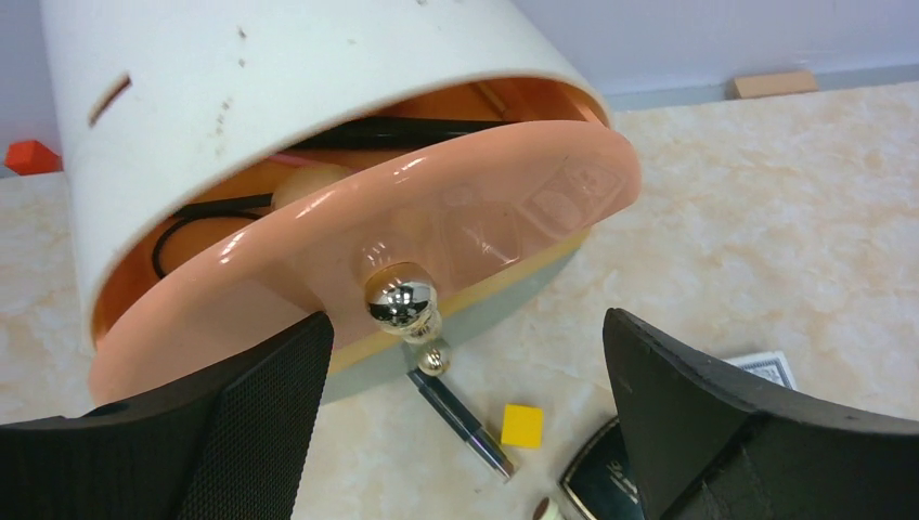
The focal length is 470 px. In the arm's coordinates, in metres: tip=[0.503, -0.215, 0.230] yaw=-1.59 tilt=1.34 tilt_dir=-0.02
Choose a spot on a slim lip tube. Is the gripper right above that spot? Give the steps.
Slim lip tube: at (454, 412)
Where the gripper would land: (476, 416)
Gap right in the picture ≈ -0.015 m
Gap up in the picture ≈ 0.003 m
Picture right, in the arm's axes = (cos(yaw), sin(yaw)) = (cos(-1.59), sin(-1.59)) = (-0.019, -1.000)
Picture up, in the arm's axes = (-sin(yaw), cos(yaw)) = (1.000, -0.019)
Move = gap right × picture right + gap up × picture up = -0.015 × (-0.019, -1.000) + 0.003 × (1.000, -0.019) = (0.003, 0.015) m
Goal = tip + move = (0.503, -0.215) + (0.003, 0.015) = (0.506, -0.200) m
Length of the move = √(0.003² + 0.015²) = 0.015 m
Lined up (within 0.02 m)? 0.015 < 0.02, so yes
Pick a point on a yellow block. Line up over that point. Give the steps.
Yellow block: at (521, 432)
Where the gripper would land: (476, 416)
Gap right in the picture ≈ 0.029 m
Gap up in the picture ≈ -0.012 m
Picture right, in the arm's axes = (cos(yaw), sin(yaw)) = (cos(-1.59), sin(-1.59)) = (-0.019, -1.000)
Picture up, in the arm's axes = (-sin(yaw), cos(yaw)) = (1.000, -0.019)
Move = gap right × picture right + gap up × picture up = 0.029 × (-0.019, -1.000) + (-0.012) × (1.000, -0.019) = (-0.013, -0.029) m
Goal = tip + move = (0.503, -0.215) + (-0.013, -0.029) = (0.490, -0.244) m
Length of the move = √((-0.013)² + (-0.029)²) = 0.032 m
Lined up to begin with (within 0.02 m)? 0.032 ≥ 0.02, so no
